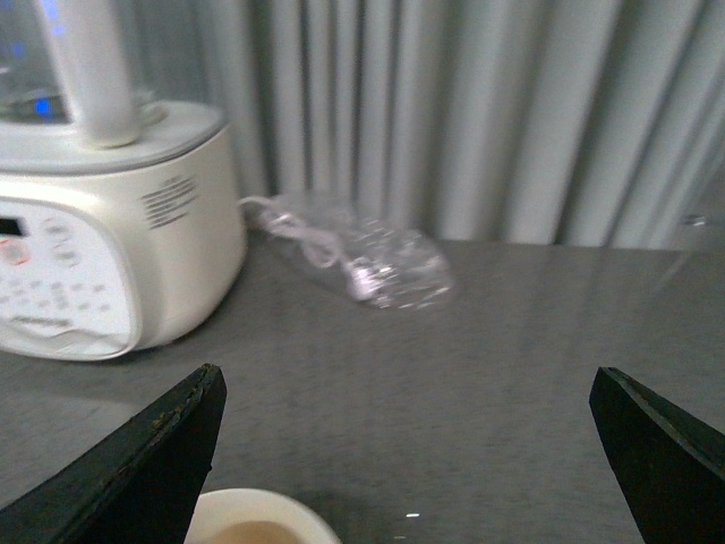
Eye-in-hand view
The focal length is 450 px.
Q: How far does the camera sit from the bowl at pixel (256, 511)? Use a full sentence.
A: The bowl at pixel (256, 511) lies at roughly 0.227 metres from the camera.
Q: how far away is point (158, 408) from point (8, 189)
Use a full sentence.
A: A string stretched from point (8, 189) to point (158, 408) would measure 0.283 metres.
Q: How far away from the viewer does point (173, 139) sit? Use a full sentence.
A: Point (173, 139) is at a depth of 0.339 metres.
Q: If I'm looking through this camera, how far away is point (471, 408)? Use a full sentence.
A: Seen from the camera, point (471, 408) lies at a depth of 0.353 metres.
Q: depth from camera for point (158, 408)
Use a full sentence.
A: The range from the camera to point (158, 408) is 0.082 metres.
